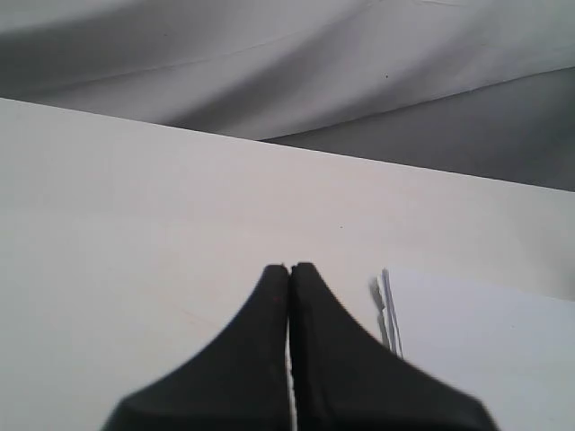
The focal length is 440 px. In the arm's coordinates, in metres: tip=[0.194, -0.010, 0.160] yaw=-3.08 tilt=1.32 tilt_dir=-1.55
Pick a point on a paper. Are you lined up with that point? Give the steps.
Paper: at (485, 341)
Going straight down, the gripper lands: below the image
Error right in the image ≈ 0.204 m
Error up in the image ≈ 0.164 m
Image right, in the arm's axes = (cos(yaw), sin(yaw)) = (cos(-3.08), sin(-3.08)) = (-0.998, -0.062)
Image up, in the arm's axes = (-sin(yaw), cos(yaw)) = (0.062, -0.998)
Move = error right * image right + error up * image up = 0.204 * (-0.998, -0.062) + 0.164 * (0.062, -0.998) = (-0.193, -0.176) m
Goal = tip + move = (0.194, -0.010) + (-0.193, -0.176) = (0.001, -0.186) m
Distance to move = sqrt((-0.193)^2 + (-0.176)^2) = 0.261 m
Lined up (within 0.02 m)? 0.261 >= 0.02, so no
